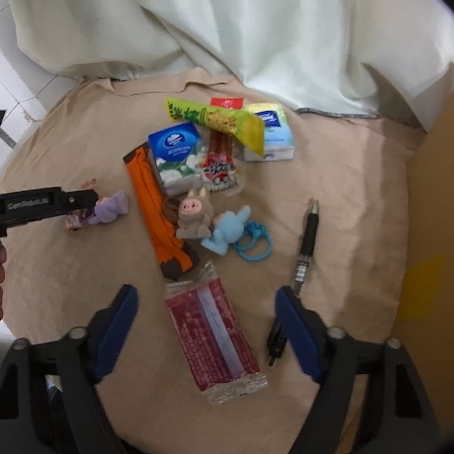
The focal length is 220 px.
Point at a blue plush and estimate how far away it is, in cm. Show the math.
Position in the image: (228, 229)
Endpoints: (218, 220), (240, 237)
Size in the image = √((240 - 218)² + (237 - 220)²) = 28 px
Physical size ≈ 2.2 cm
Depth = focal length · physical size / size in the image = 220 · 2.2 / 28 = 17.3 cm
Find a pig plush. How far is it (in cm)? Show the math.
Position in the image: (190, 225)
Endpoints: (178, 212), (212, 215)
Size in the image = √((212 - 178)² + (215 - 212)²) = 34 px
Physical size ≈ 2.8 cm
Depth = focal length · physical size / size in the image = 220 · 2.8 / 34 = 18.1 cm
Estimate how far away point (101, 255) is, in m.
0.209
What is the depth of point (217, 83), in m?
0.286
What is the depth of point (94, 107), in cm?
32.4
